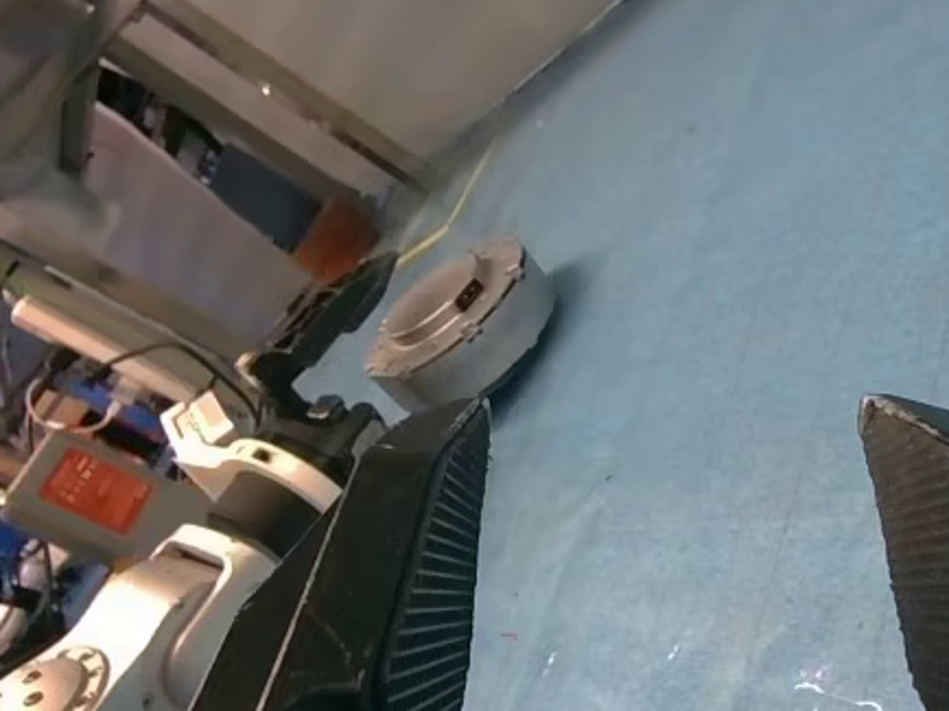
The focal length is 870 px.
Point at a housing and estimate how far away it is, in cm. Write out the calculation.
Location: (460, 320)
Edges: (392, 398), (533, 257)
Span in the image = sqrt((533 - 392)^2 + (398 - 257)^2) = 199 px
Actual span: about 10.0 cm
Depth = focal length * actual span / span in the image = 870 * 10.0 / 199 = 43.7 cm
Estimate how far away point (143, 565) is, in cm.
27.7
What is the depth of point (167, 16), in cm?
97.9
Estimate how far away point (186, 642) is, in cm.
25.3
